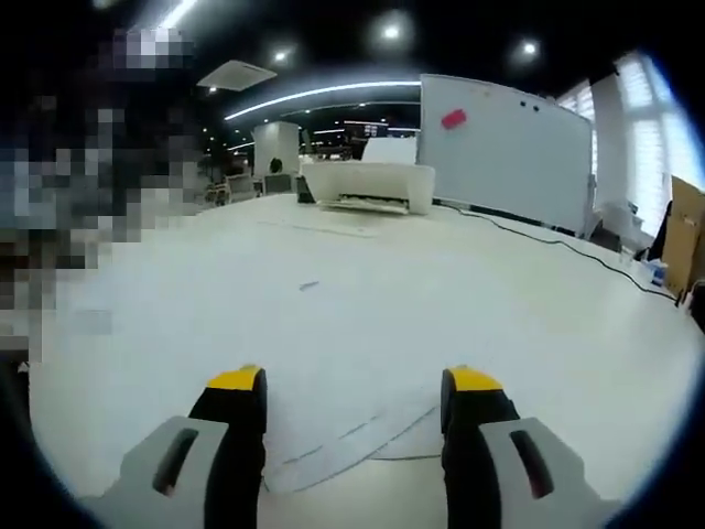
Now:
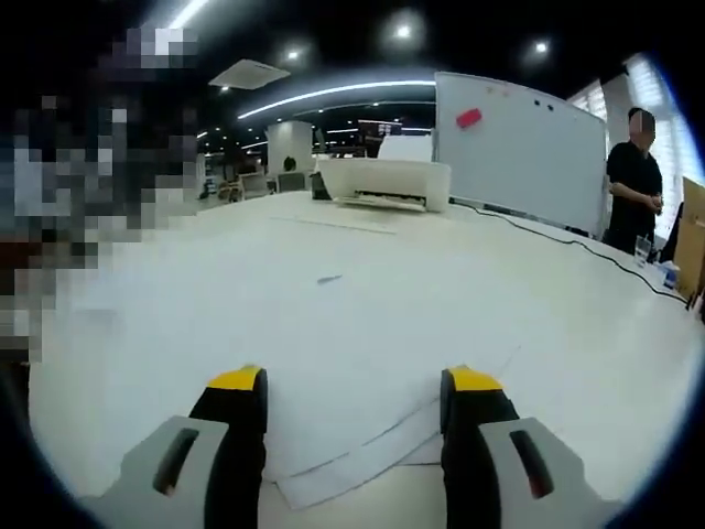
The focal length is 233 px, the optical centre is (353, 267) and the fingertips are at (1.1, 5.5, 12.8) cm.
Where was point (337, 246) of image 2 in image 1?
[321, 251]
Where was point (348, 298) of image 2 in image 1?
[333, 301]
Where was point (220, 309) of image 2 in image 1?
[212, 312]
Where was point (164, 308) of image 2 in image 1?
[159, 311]
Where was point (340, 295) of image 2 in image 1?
[329, 298]
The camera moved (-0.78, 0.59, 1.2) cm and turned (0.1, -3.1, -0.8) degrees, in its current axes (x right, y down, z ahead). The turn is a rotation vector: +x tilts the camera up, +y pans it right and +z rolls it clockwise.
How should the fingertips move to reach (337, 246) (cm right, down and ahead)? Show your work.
Match in image 1: (321, 251)
Lens distortion: small
Without the rotation = (321, 251) rotated by (-0.1, 3.1, 0.8) degrees = (334, 251)
Parallax in y = 251 - 246 = 5 px, too small to triangulate
Estimated depth ~ 33.3 cm
Right of the camera = (x - centre x) * depth / focal length = (337 - 353) * 33.3 / 233 = -2.3 cm
Down from the camera = (y - centre y) * depth / focal length = (246 - 267) * 33.3 / 233 = -3.0 cm
From the fingertips = (right, down, depth) - fingertips = (-2.3, -3.0, 33.3) - (1.1, 5.5, 12.8) = (-3.4, -8.5, 20.5) cm
Between the fingers? no
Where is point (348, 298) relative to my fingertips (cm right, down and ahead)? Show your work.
Match in image 1: (333, 301)
Lens distortion: small
Without the rotation = (333, 301) rotated by (-0.1, 3.1, 0.8) degrees = (345, 301)
Parallax in x = 345 - 348 = -3 px, too small to triangulate
Estimated depth ~ 20.3 cm
Right of the camera = (x - centre x) * depth / focal length = (348 - 353) * 20.3 / 233 = -0.4 cm
Down from the camera = (y - centre y) * depth / focal length = (298 - 267) * 20.3 / 233 = 2.7 cm
From the fingertips = (right, down, depth) - fingertips = (-0.4, 2.7, 20.3) - (1.1, 5.5, 12.8) = (-1.5, -2.8, 7.5) cm
Between the fingers? no
